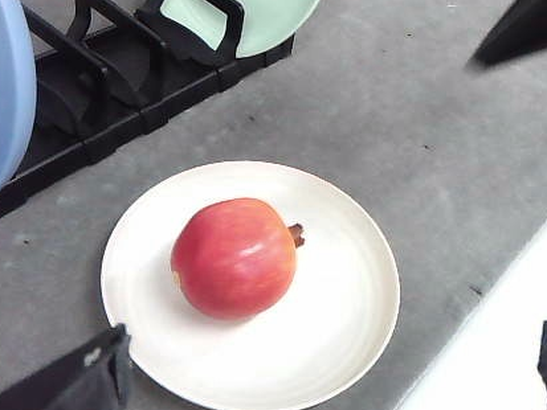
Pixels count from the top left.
Input: Find the distance between the grey bench near x=450, y=158 and the camera.
Output: 22.1in
Input: In this image, is the surface at x=412, y=320 over 10in away from the camera? Return a boolean.
Output: True
Input: Estimate the distance between the camera and the surface at x=269, y=113.
Output: 22.3in
Input: Give me the depth of the surface at x=150, y=208.
Output: 17.7in
Input: Find which of the surface at x=134, y=29 and the surface at x=394, y=28 lies farther from the camera.
Output: The surface at x=394, y=28
Input: please estimate depth for the surface at x=212, y=159
Output: 20.4in
Input: How far is the surface at x=352, y=220 from where the picture was taken?
Output: 18.5in
